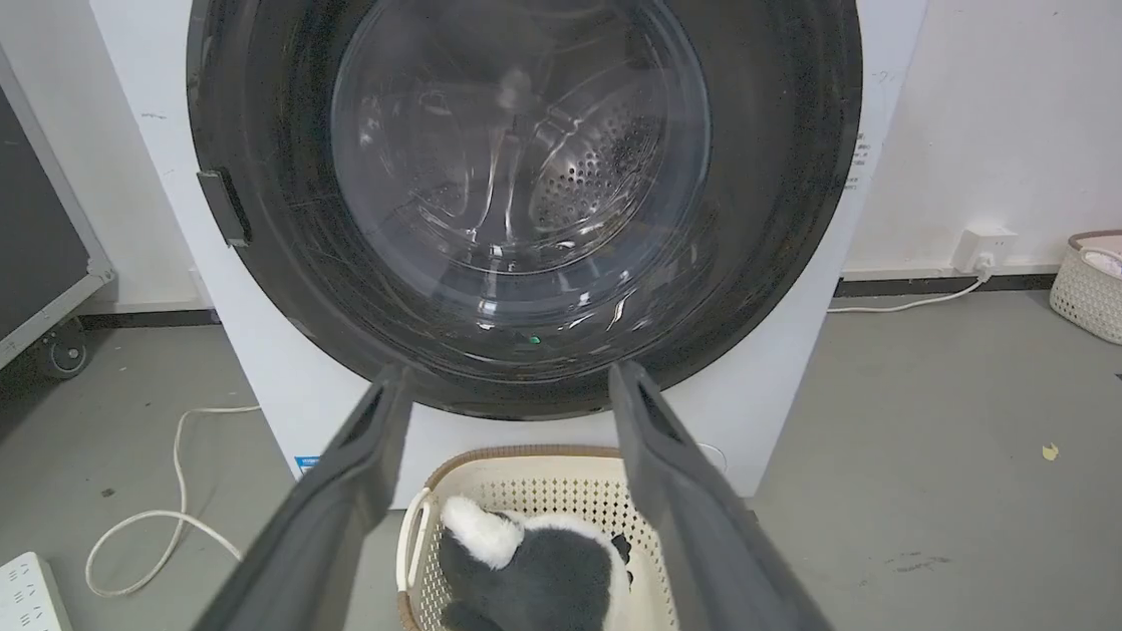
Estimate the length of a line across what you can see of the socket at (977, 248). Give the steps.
True size: about 10.8 cm
Endpoints: (958, 240), (1006, 260)
Size in pixels = sqrt((1006 - 958)^2 + (260 - 240)^2) = 52 px
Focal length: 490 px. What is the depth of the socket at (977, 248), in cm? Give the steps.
Depth = focal length * true size / size in pixels = 490 * 10.8 / 52 = 101.8 cm
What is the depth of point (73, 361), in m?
1.03
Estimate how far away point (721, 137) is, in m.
0.36
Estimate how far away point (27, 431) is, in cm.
89.4
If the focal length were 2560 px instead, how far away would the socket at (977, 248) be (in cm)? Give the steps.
Depth = focal length * true size / size in pixels = 2560 * 10.8 / 52 = 531.7 cm
